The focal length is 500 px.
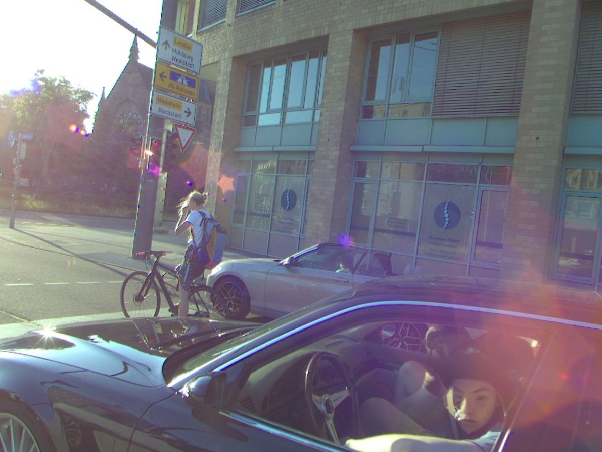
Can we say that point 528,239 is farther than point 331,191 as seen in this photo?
No

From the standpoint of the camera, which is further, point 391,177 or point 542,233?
point 391,177

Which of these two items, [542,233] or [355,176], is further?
[355,176]

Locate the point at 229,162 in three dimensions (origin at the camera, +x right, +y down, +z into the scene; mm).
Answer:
(-2695, -2279, 18417)

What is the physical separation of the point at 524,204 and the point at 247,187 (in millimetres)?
9548

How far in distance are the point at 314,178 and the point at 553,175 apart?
20.6 feet

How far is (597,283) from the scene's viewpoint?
1137 cm

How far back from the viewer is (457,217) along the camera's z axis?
13074 mm

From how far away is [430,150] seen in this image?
43.4 ft

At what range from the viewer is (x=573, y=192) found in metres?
11.7

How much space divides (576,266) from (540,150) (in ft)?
8.60

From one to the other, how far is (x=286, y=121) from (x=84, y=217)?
19948mm

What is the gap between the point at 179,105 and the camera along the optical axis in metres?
13.4

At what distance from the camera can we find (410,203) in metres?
13.8

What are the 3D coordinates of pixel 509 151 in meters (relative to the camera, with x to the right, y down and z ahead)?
(4.87, -1.68, 12.16)

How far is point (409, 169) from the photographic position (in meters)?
15.7

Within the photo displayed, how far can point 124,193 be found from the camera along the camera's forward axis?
2664 inches

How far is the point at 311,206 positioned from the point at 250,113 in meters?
5.63

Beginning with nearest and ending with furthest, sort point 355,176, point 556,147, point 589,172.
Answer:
point 556,147
point 589,172
point 355,176

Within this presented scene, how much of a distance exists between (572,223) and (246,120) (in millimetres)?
11557

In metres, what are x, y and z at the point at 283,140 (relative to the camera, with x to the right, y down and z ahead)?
(-0.61, -2.80, 16.97)

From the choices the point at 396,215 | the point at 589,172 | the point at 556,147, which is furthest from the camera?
the point at 396,215

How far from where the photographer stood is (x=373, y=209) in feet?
47.6
